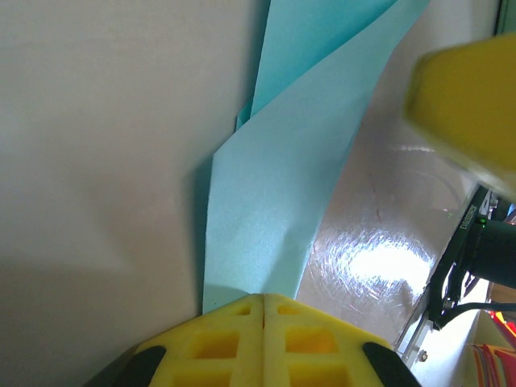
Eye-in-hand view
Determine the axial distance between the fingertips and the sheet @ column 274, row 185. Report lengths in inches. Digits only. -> 0.5
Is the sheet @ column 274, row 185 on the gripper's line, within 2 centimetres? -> no
